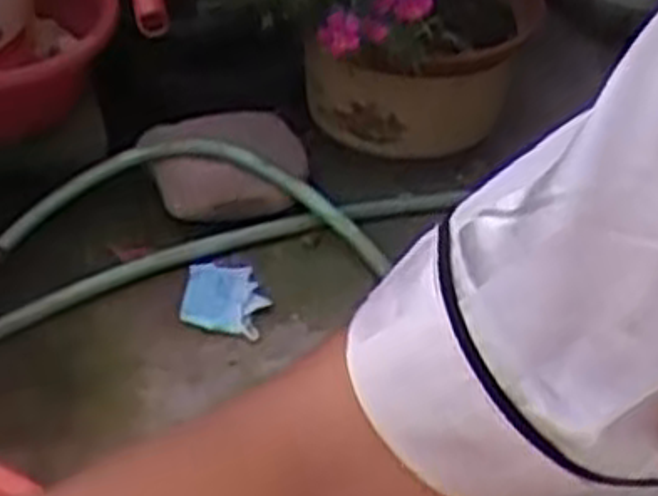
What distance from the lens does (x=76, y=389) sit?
1020 mm

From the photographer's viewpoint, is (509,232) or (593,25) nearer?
(509,232)

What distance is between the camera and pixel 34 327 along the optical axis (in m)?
1.070

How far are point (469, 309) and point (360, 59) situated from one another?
865 millimetres

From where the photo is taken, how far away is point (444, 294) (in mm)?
280

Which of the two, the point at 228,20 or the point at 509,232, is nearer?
the point at 509,232

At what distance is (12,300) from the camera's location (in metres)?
1.148

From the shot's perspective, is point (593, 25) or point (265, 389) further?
point (593, 25)

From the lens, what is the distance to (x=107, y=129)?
1265 millimetres

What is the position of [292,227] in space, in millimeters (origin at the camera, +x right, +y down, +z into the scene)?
(-40, -22, 1225)

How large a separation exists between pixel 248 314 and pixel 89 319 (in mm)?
157

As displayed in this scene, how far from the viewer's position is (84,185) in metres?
1.208

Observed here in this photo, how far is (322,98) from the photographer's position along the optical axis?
4.063 feet

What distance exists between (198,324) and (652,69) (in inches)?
34.12

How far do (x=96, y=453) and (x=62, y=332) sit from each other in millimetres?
133

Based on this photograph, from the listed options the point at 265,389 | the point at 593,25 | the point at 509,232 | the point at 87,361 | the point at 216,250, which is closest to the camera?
the point at 509,232

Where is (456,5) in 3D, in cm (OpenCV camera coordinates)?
(13.8, -26.5, 127.6)

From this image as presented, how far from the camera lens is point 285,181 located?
4.045ft

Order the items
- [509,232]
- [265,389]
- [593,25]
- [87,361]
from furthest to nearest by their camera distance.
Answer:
1. [593,25]
2. [87,361]
3. [265,389]
4. [509,232]

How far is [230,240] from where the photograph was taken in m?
1.204

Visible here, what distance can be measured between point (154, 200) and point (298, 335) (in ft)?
0.823

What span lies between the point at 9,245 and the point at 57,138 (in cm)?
14.8

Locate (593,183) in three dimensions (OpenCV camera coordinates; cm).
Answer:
(6.0, -1.4, 26.5)
